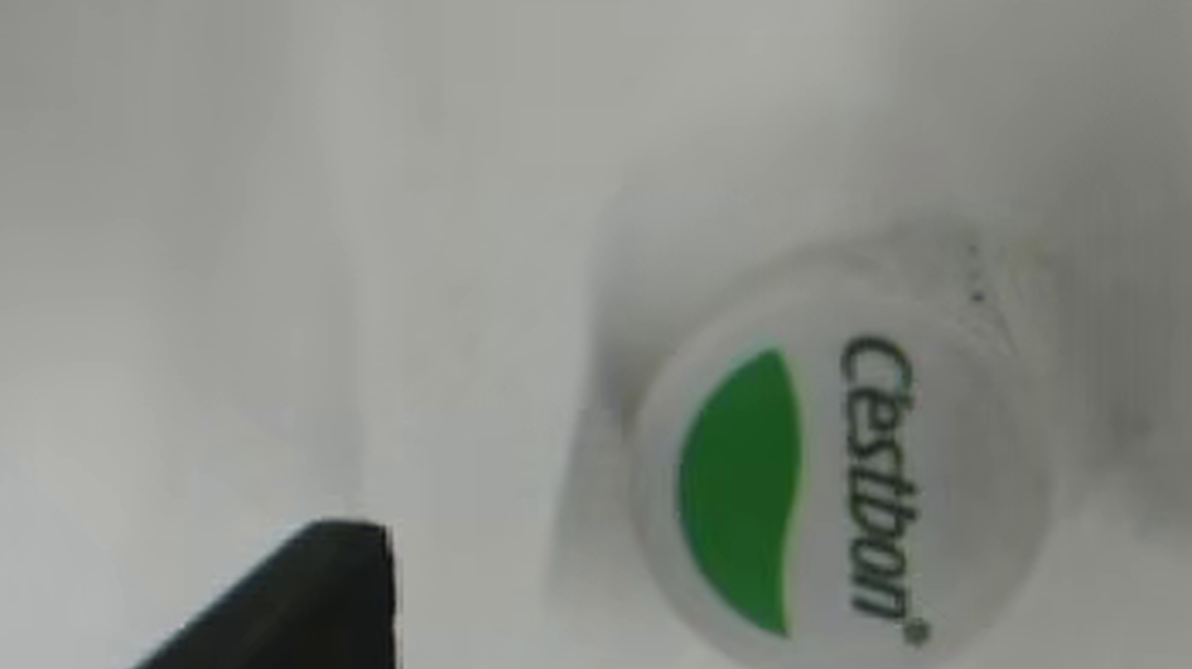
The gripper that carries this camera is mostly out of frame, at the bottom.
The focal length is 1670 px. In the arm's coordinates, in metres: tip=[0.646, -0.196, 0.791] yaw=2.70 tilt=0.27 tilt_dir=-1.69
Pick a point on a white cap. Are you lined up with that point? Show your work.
White cap: at (845, 465)
Where the gripper would land: (831, 644)
Offset right in the picture ~ 0.001 m
Offset up in the picture ~ 0.016 m
Picture right, in the arm's axes = (cos(yaw), sin(yaw)) = (cos(2.70), sin(2.70)) = (-0.904, 0.427)
Picture up, in the arm's axes = (-sin(yaw), cos(yaw)) = (-0.427, -0.904)
Move = offset right * picture right + offset up * picture up = 0.001 * (-0.904, 0.427) + 0.016 * (-0.427, -0.904) = (-0.008, -0.014) m
Goal = tip + move = (0.646, -0.196) + (-0.008, -0.014) = (0.638, -0.210) m
Length of the move = sqrt((-0.008)**2 + (-0.014)**2) = 0.016 m
Lined up (within 0.02 m)? 0.016 < 0.02, so yes
